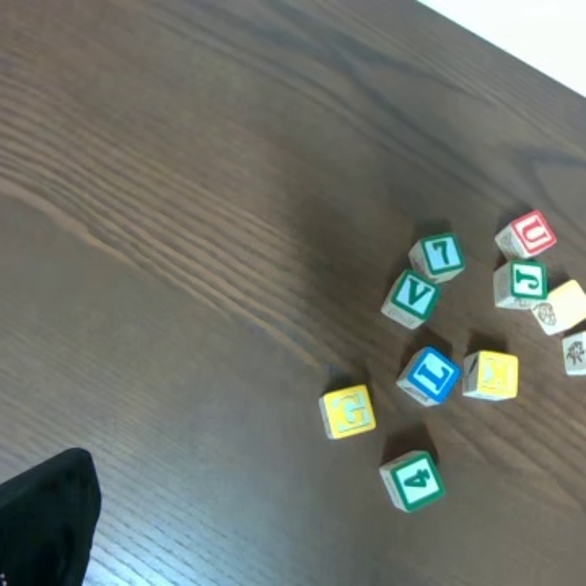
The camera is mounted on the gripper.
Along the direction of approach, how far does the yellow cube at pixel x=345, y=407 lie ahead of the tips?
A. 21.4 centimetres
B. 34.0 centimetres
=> A
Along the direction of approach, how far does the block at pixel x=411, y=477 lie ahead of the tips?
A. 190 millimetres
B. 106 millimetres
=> A
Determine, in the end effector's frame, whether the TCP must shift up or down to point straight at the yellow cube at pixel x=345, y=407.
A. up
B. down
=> B
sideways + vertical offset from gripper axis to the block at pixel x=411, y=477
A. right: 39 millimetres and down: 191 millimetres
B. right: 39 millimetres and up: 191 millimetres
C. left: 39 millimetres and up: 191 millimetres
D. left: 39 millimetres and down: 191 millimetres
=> A
